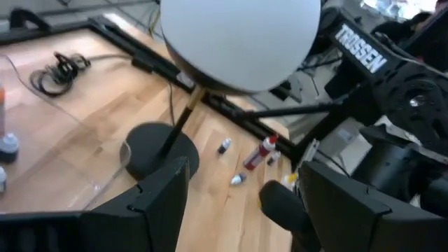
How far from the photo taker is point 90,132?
416 mm

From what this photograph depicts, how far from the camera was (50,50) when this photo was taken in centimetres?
50.0

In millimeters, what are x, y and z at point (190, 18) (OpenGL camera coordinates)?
(-39, 123, -253)

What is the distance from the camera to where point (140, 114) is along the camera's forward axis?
51.7 centimetres

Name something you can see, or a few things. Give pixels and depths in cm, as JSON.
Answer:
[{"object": "loose bottles", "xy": [260, 153], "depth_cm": 55.6}]

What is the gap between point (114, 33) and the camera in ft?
2.187

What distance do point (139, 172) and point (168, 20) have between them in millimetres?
253

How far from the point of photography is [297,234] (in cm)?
22.8

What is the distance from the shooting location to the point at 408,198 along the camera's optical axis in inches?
8.15

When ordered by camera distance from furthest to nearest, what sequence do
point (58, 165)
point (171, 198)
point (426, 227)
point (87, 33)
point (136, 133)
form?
1. point (87, 33)
2. point (136, 133)
3. point (58, 165)
4. point (171, 198)
5. point (426, 227)

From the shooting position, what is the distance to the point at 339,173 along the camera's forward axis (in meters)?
0.087

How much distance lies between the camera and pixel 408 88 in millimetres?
213

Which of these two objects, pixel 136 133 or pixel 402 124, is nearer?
pixel 402 124

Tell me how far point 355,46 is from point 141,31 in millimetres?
708

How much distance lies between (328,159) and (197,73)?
2.396ft

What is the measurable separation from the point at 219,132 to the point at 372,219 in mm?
575

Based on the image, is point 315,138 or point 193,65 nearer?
point 193,65

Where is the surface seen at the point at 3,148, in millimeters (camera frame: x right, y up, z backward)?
(-286, -26, -288)
